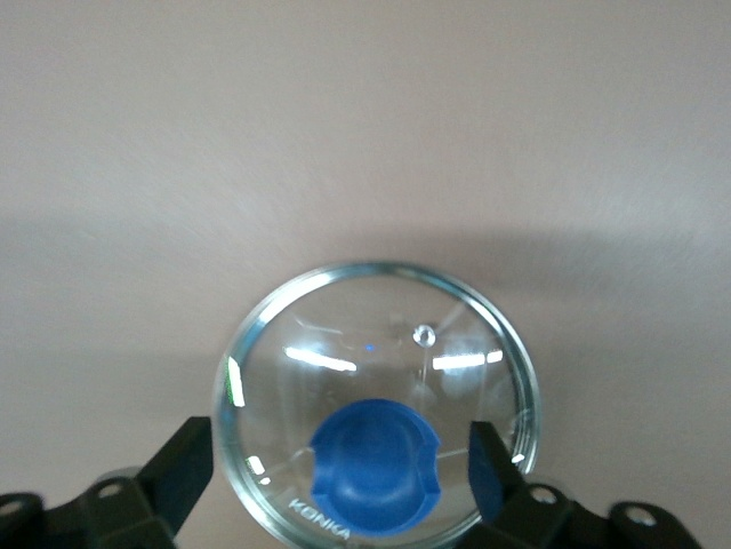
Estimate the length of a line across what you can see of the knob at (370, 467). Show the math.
Actual size ≈ 5.1 cm
Endpoints: (314, 467), (436, 467)
Apparent size = 436 - 314 = 122 px
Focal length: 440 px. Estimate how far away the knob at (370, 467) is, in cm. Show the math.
Distance = focal length * actual size / apparent size = 440 * 5.1 / 122 = 18.4 cm
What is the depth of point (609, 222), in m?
0.227
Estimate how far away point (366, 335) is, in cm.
23.4
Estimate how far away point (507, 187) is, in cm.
22.6
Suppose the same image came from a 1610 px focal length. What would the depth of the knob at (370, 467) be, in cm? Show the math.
Distance = focal length * actual size / apparent size = 1610 * 5.1 / 122 = 67.3 cm
